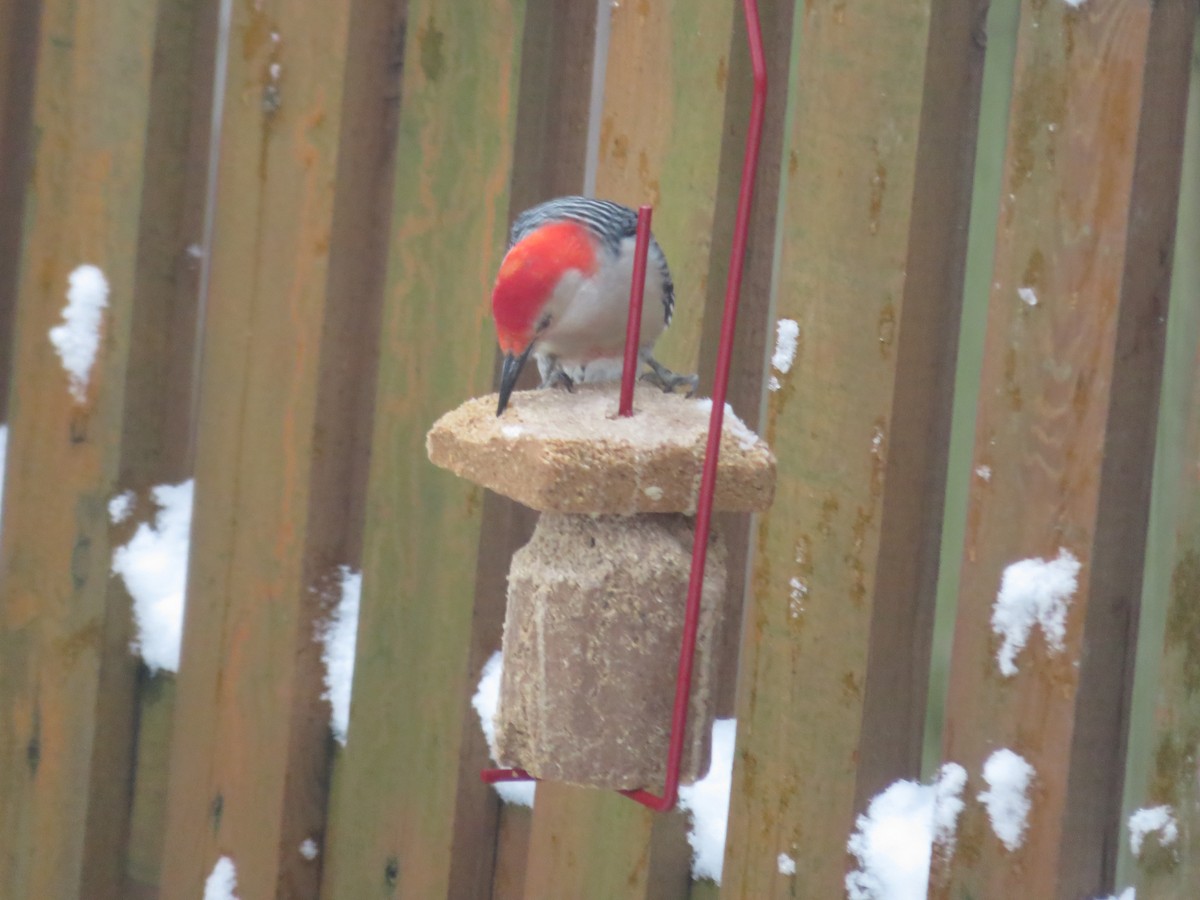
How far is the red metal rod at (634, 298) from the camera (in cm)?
552.9
